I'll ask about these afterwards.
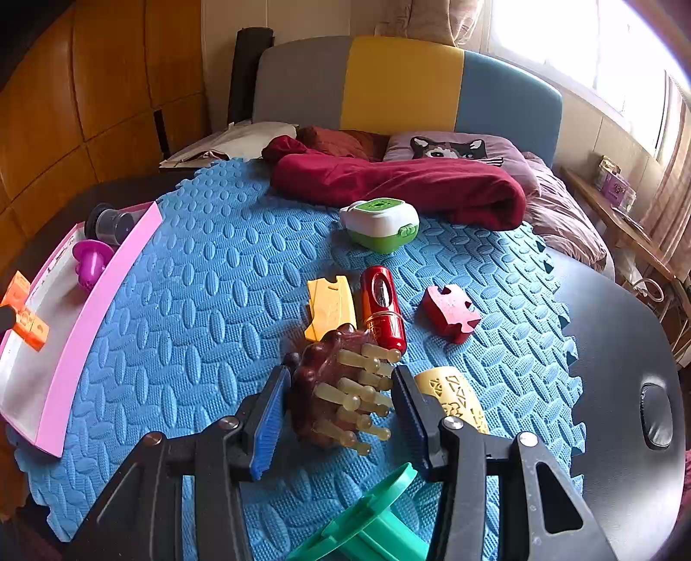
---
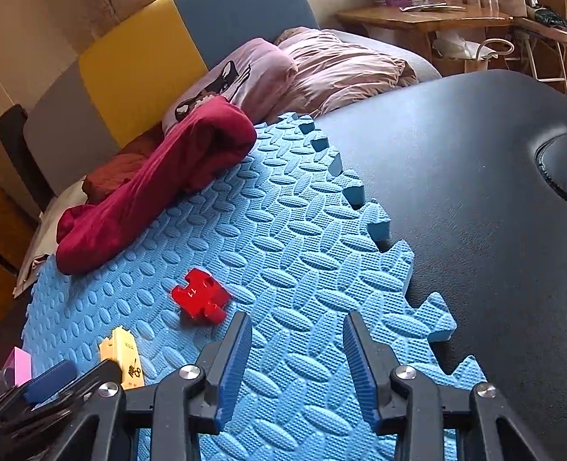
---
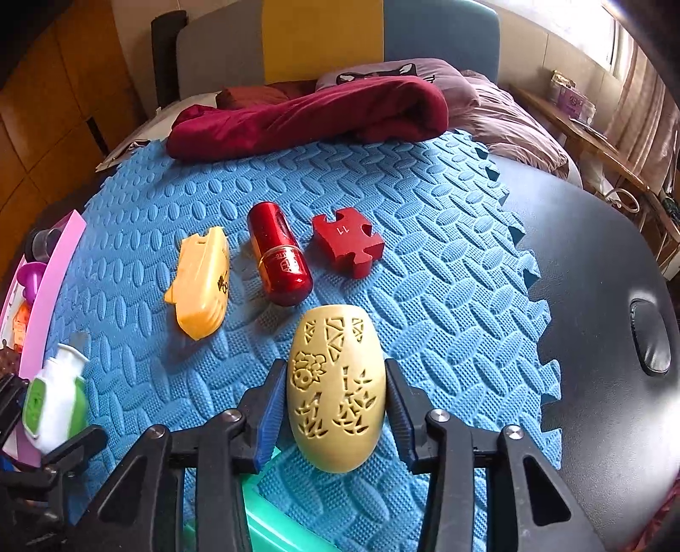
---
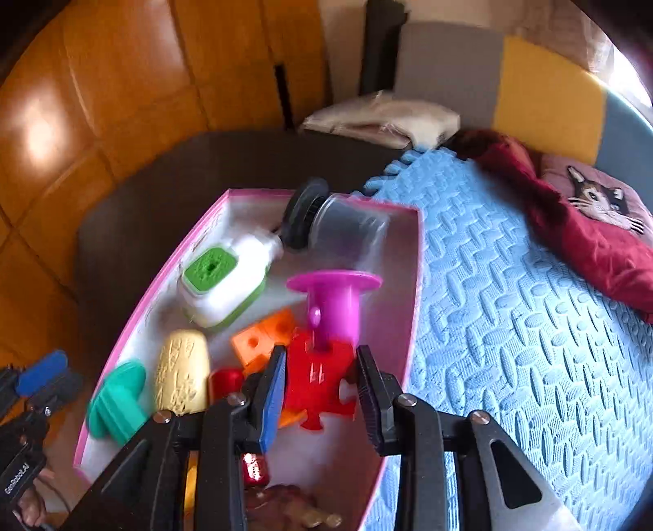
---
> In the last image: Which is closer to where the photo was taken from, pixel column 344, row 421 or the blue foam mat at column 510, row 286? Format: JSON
{"result": "pixel column 344, row 421"}
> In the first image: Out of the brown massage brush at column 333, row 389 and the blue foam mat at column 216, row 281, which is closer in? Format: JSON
{"result": "brown massage brush"}
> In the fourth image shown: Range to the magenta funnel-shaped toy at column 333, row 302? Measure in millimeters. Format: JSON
{"result_mm": 132}
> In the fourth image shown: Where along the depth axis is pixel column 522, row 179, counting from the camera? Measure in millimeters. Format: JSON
{"result_mm": 221}
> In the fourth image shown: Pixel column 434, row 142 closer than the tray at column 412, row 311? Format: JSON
{"result": false}
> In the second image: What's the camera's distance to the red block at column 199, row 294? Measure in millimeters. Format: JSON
{"result_mm": 194}
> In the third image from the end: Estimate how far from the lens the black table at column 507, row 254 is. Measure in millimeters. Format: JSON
{"result_mm": 148}
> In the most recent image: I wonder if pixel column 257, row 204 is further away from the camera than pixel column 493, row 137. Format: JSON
{"result": false}
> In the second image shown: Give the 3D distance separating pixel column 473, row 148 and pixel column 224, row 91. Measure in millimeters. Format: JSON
{"result_mm": 524}
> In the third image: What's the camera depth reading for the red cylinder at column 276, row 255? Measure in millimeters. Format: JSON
{"result_mm": 135}
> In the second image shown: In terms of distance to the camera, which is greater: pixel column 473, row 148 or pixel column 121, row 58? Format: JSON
{"result": "pixel column 121, row 58"}
